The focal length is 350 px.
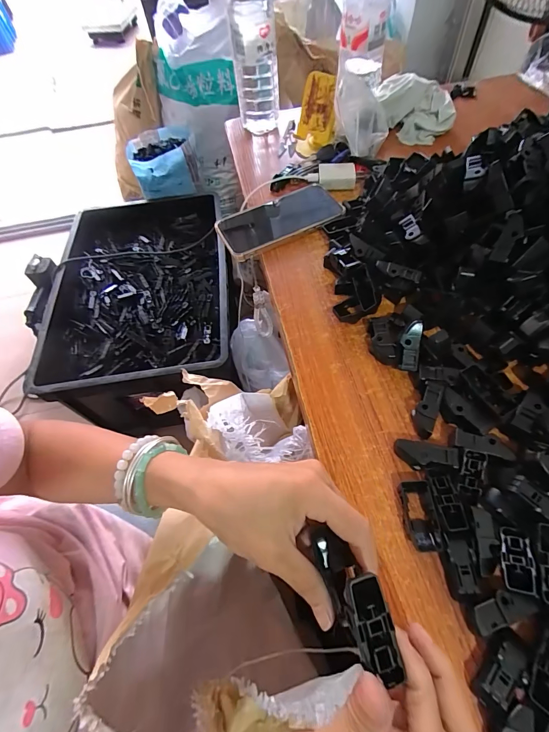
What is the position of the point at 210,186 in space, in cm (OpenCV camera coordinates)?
(-21.3, -60.4, 113.4)

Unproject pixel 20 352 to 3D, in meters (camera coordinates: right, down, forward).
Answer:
(-0.820, -0.048, 1.151)

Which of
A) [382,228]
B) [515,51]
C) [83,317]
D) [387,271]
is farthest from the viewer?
[515,51]

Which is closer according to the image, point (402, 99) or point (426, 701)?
point (426, 701)

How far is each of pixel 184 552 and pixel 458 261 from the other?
37.6 centimetres

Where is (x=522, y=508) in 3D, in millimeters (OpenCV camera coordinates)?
(188, 107, 262)

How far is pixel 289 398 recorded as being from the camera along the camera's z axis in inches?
18.13

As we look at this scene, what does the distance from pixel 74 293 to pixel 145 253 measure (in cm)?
20.5

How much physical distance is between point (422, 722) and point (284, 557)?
89 mm

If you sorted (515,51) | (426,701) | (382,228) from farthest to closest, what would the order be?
1. (515,51)
2. (382,228)
3. (426,701)

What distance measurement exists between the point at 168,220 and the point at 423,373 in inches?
36.66

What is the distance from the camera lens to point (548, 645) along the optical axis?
0.225 meters

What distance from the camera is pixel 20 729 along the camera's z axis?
22.8 cm

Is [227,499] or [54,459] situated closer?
[227,499]

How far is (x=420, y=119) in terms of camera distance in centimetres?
52.9

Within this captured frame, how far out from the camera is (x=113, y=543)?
372 mm

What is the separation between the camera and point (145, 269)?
2.977 feet

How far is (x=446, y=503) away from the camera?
0.268 metres

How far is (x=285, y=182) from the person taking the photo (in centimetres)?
48.8

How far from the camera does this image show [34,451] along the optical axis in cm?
29.9

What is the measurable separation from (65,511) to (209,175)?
3.526ft

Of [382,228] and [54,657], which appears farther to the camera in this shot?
[382,228]

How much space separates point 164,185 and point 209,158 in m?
0.227
